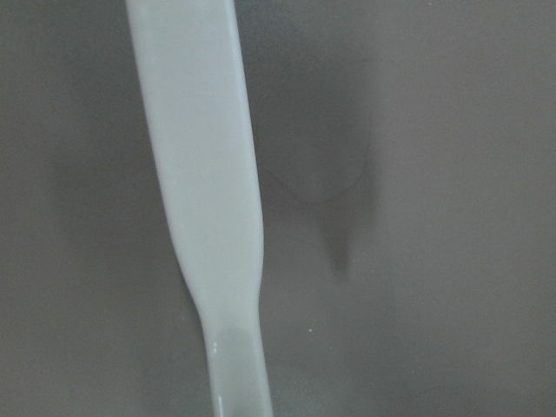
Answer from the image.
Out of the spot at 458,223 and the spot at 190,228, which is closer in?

The spot at 190,228

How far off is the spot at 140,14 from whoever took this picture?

14.7cm

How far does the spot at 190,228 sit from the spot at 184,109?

4.6cm

